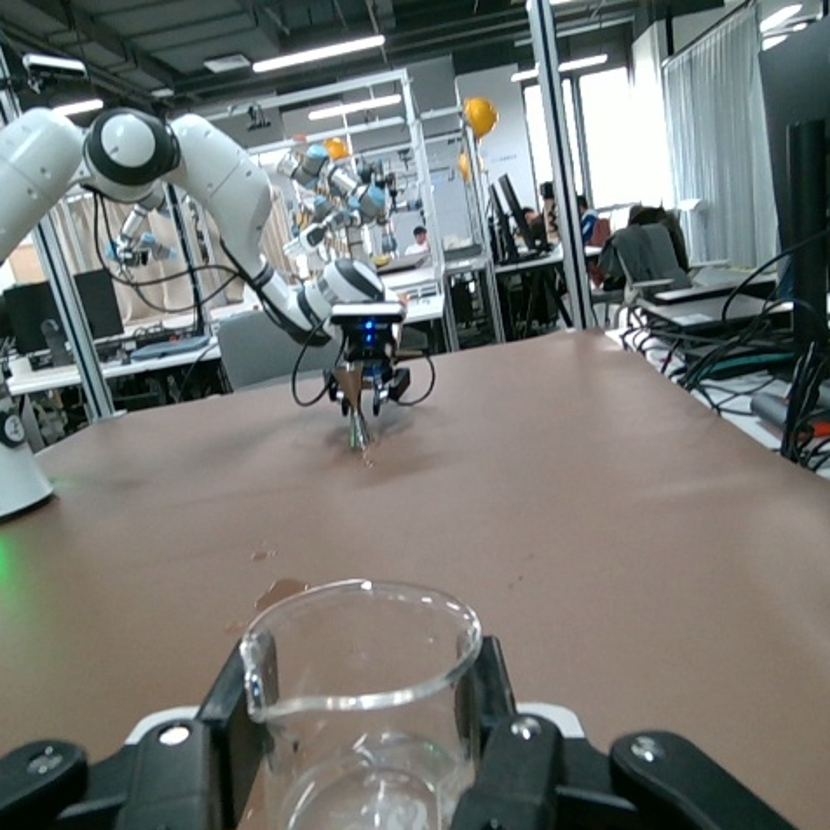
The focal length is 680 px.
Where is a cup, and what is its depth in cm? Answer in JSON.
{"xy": [353, 663], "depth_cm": 16.7}
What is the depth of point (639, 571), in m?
0.516
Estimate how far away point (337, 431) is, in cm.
109.9
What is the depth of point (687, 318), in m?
1.220
